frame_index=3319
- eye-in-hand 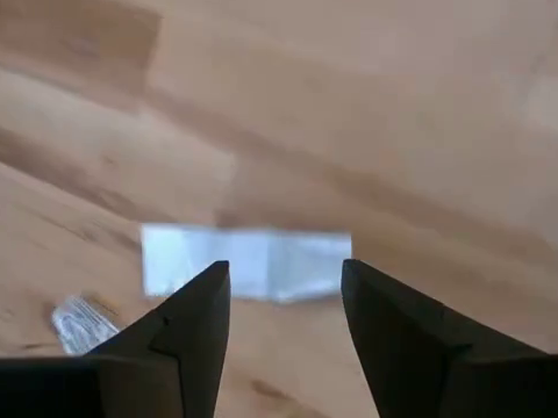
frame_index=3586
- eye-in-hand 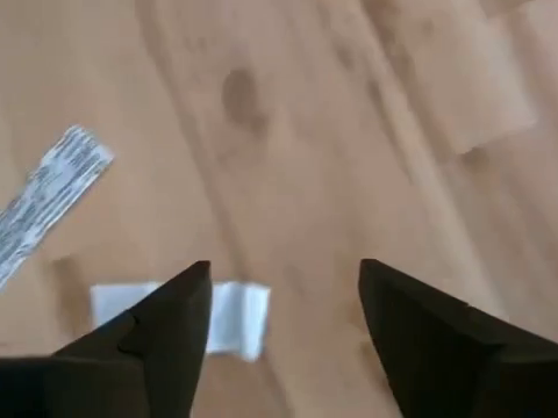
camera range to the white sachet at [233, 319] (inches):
6.1
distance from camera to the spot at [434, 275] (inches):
6.0
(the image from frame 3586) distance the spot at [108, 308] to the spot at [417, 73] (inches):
6.7
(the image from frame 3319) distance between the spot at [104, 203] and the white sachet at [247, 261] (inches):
2.9
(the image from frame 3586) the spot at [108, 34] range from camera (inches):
7.1
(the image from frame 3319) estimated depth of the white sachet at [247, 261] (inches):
6.1
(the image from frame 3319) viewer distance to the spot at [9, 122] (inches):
7.0
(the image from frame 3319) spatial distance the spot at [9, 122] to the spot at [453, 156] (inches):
7.9
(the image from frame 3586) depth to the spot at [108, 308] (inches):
6.4
